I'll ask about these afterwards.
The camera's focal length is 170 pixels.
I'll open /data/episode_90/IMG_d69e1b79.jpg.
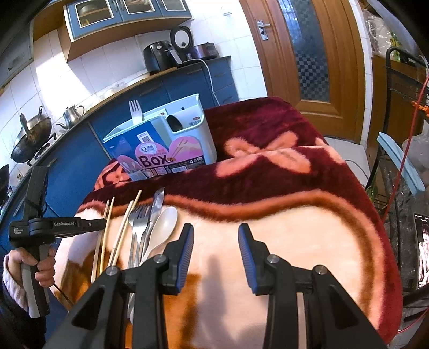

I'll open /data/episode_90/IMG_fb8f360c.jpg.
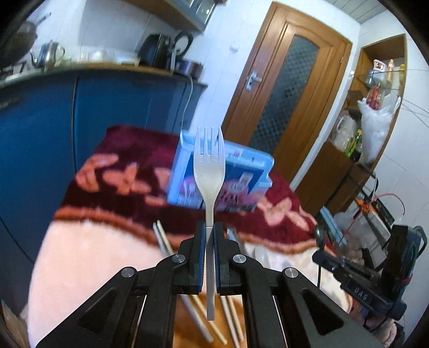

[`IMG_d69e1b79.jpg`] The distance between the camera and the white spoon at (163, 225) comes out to 7.6in.
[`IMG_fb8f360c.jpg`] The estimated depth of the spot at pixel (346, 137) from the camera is 36.4in.
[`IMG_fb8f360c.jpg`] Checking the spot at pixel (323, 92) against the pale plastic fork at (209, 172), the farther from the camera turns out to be the spot at pixel (323, 92).
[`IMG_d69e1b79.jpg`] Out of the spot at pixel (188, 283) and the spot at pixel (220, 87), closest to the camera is the spot at pixel (188, 283).
